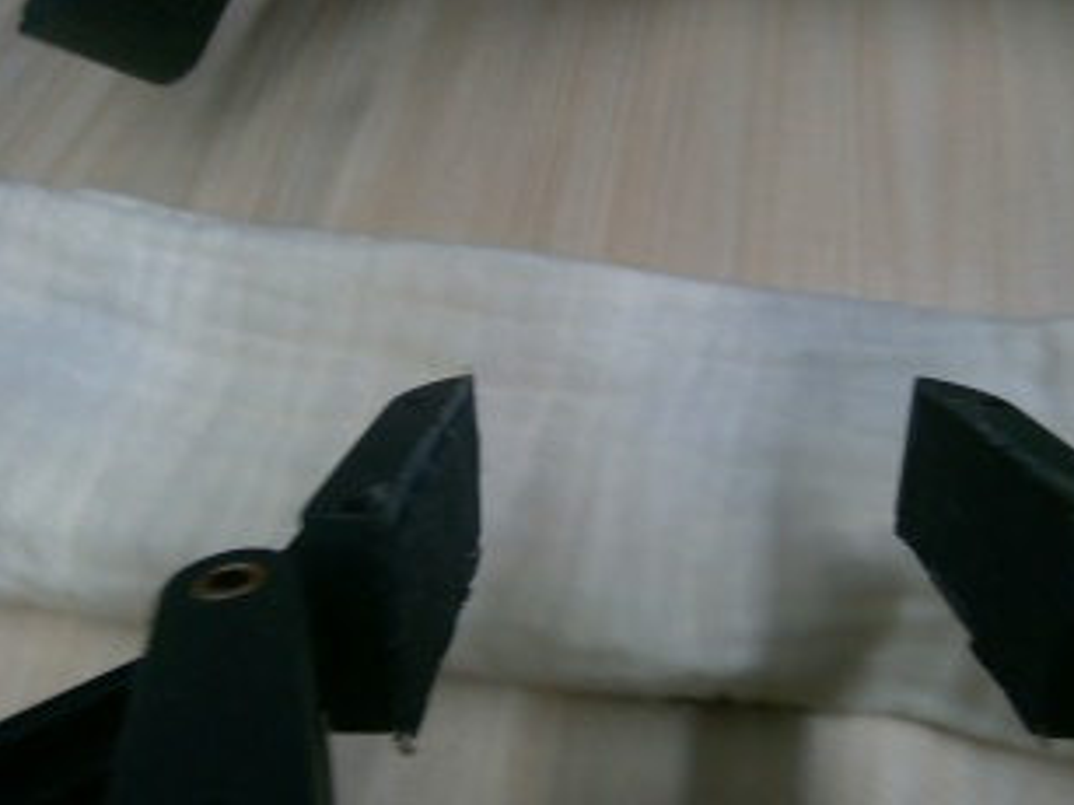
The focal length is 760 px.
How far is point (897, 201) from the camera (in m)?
0.170
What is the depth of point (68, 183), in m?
0.168
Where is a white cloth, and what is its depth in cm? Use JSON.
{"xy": [148, 358], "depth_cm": 14.8}
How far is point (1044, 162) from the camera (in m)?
0.176
